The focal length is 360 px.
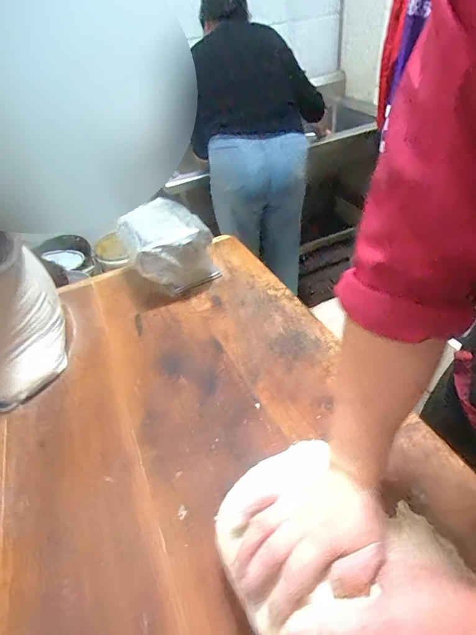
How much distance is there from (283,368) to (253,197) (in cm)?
86.1

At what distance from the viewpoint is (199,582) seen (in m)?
0.425

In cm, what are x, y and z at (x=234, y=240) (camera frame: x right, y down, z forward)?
(-0.9, -21.5, 100.6)

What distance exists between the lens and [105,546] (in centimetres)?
47.7

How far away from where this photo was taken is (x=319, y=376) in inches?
25.06

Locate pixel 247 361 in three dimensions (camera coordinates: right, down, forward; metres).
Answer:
(0.018, 0.083, 0.678)

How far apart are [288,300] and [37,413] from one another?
0.532 meters

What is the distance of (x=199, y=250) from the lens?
0.816 metres

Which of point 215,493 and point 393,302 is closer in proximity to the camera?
point 393,302

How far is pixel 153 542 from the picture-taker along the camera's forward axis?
470mm

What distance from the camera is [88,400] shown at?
0.644 m

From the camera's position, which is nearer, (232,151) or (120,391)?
(120,391)

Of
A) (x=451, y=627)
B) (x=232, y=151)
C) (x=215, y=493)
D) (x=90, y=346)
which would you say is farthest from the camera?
(x=232, y=151)

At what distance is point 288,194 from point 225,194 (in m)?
0.252

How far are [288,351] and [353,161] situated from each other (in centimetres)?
139.5

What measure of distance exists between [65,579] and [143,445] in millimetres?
183

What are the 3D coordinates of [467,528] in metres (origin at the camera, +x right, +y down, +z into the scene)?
(0.282, 0.259, 0.446)

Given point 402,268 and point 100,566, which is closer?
point 402,268

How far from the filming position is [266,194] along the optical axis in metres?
1.349

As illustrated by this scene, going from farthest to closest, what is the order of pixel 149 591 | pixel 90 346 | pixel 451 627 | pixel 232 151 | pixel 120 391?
pixel 232 151 → pixel 90 346 → pixel 120 391 → pixel 149 591 → pixel 451 627

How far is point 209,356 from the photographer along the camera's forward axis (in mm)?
694

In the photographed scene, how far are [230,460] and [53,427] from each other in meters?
0.309

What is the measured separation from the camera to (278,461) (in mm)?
451
